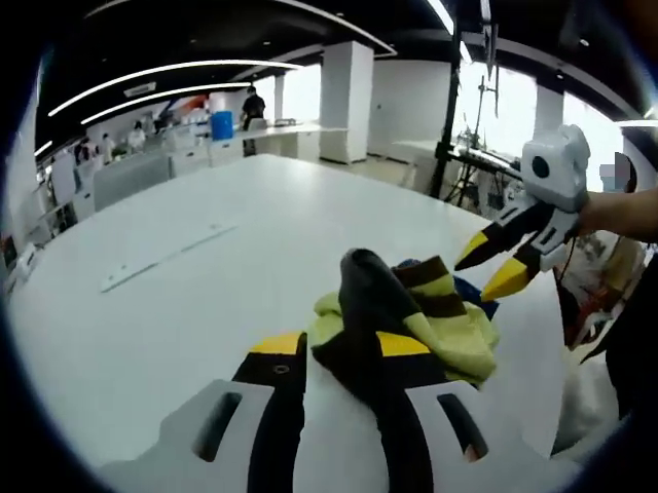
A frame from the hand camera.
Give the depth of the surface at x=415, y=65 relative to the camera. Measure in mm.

3315 mm

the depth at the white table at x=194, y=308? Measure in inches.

8.2 in

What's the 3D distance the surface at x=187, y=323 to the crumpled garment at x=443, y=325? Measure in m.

0.253 m

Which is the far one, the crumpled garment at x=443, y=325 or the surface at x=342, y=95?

The surface at x=342, y=95

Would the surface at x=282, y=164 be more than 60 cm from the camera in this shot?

Yes

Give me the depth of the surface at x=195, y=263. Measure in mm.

276 mm

